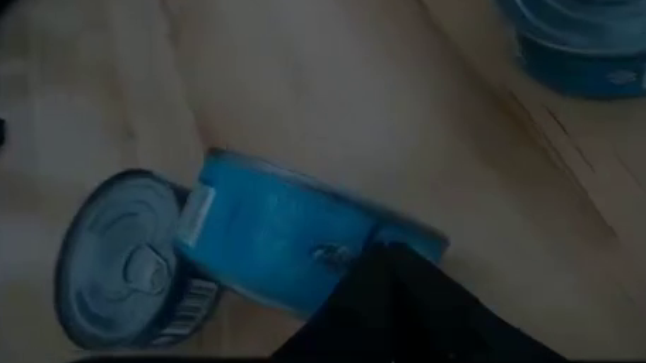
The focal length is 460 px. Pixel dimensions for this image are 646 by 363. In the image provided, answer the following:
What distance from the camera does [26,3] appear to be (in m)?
0.452

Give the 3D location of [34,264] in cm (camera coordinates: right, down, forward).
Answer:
(-18.8, 5.4, 30.5)

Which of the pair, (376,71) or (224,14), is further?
(224,14)

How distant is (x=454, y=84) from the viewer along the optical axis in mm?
195

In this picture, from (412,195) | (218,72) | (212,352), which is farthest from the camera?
(218,72)

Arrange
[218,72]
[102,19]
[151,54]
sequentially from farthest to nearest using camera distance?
[102,19] > [151,54] > [218,72]

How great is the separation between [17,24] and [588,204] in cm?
50.7

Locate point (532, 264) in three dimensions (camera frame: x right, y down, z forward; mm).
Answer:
(74, 29, 158)

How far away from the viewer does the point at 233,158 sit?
127 mm

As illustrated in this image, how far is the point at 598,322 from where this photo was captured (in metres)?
0.143

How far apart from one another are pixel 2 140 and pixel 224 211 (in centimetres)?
35.2

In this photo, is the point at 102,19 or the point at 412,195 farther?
the point at 102,19

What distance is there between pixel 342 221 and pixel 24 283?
280 mm

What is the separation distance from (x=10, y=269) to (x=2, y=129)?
0.444ft

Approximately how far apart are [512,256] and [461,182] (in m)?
0.034

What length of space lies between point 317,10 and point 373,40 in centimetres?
4.5

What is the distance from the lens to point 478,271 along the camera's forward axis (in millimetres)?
166

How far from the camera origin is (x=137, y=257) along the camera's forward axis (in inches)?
8.42

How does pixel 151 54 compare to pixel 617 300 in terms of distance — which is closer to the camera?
pixel 617 300

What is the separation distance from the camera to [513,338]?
0.060 m

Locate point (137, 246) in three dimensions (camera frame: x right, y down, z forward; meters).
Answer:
(-0.085, 0.030, 0.216)

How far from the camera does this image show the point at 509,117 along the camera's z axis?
178 millimetres

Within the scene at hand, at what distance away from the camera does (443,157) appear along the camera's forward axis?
0.187 meters
